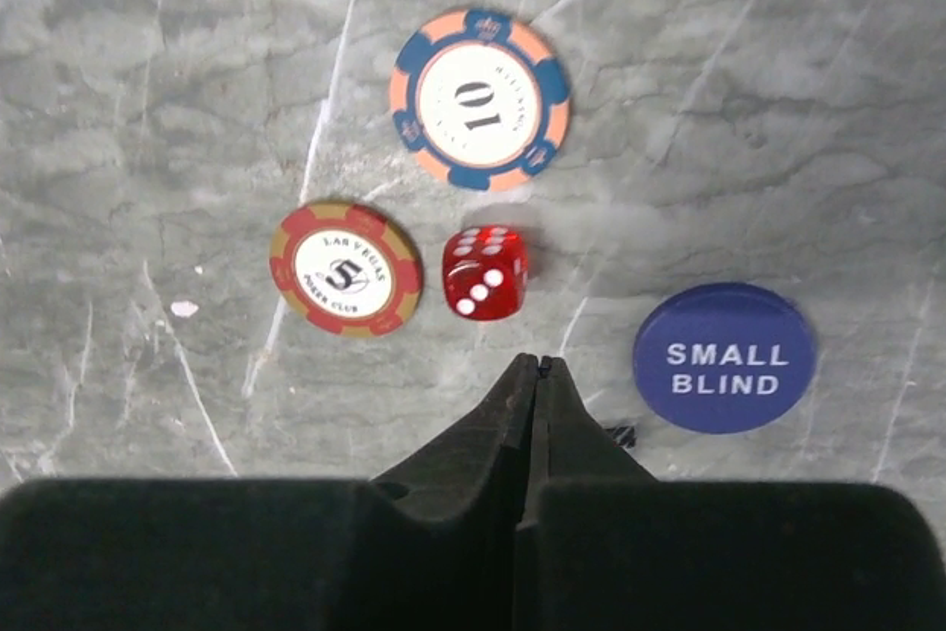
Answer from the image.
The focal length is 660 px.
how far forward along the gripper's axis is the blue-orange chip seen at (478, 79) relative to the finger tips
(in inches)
About 1.7 in.
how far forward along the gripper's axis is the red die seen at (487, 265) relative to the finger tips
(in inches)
About 0.7 in.
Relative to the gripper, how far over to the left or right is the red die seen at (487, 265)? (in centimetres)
Just about 1.2 cm to the left.
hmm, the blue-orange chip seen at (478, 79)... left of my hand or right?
Left, I think.
